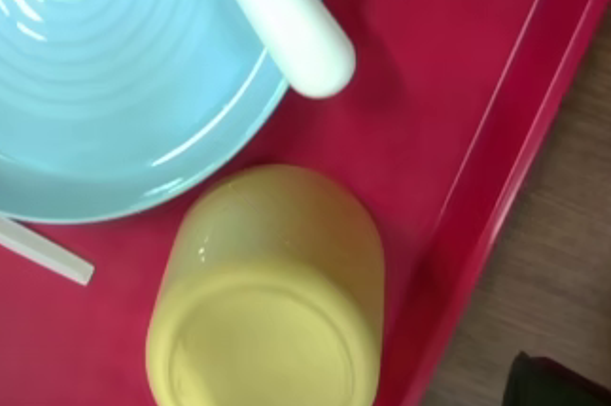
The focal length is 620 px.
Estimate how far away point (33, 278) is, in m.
0.245
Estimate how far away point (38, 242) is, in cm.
24.0
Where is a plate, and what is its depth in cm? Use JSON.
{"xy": [53, 68], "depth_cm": 22.5}
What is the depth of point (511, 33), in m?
0.203
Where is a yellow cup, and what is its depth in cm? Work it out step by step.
Pixel: (269, 312)
Edge pixels: (156, 307), (380, 329)
Span in the image = √((380 − 156)² + (329 − 307)²) = 225 px
Physical span ≈ 5.4 cm
Distance = focal length × physical span / span in the image = 620 × 5.4 / 225 = 14.9 cm
